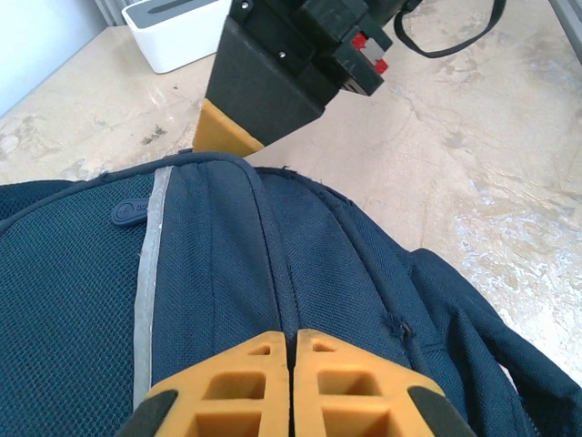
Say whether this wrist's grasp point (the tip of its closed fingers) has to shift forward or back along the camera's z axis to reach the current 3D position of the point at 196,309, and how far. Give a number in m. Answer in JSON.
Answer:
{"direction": "forward", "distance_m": 0.028}

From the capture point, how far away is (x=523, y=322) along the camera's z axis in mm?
207

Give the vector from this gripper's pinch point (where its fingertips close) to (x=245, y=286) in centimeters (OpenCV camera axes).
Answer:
(-1.6, -1.2, 2.8)

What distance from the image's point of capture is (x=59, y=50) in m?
0.64

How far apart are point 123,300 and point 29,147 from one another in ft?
1.38

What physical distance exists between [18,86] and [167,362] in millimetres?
669

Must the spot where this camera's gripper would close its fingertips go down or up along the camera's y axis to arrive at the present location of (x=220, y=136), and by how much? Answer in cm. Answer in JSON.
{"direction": "up", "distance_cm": 7.3}

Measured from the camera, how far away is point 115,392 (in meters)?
0.11

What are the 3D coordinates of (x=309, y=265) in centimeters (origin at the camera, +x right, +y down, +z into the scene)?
(0.8, 1.7, 13.3)

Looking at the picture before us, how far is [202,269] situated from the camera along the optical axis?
5.10 inches

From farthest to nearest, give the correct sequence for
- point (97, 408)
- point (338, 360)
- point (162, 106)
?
point (162, 106) → point (97, 408) → point (338, 360)

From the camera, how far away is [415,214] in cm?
26.9

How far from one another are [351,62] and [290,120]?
1.52 inches

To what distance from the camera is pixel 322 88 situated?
154mm

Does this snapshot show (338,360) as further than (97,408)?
No

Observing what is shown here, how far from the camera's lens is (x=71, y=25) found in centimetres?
65.8

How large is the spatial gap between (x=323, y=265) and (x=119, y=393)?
3.10 inches

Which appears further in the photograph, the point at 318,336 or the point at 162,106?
the point at 162,106

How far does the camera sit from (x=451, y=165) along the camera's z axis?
0.29 metres

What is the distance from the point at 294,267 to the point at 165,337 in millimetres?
49

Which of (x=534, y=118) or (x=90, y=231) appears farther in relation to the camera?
(x=534, y=118)

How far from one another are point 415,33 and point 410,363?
0.44 m

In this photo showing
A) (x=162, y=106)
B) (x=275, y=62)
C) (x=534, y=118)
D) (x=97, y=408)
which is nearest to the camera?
(x=97, y=408)

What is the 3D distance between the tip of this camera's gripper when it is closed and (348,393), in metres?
0.02

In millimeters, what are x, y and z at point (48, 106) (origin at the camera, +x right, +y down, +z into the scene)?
(-336, -158, 496)

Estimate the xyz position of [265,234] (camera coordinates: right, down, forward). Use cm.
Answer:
(-0.8, 0.6, 12.8)

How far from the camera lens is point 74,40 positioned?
667 mm
